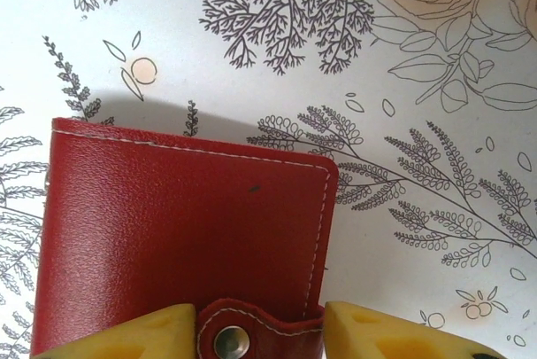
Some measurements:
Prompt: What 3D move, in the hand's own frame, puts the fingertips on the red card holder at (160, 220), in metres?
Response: 0.025 m left, 0.028 m up, 0.005 m forward

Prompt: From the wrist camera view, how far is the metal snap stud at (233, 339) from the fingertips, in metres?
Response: 0.010 m

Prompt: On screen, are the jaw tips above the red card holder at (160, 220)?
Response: no

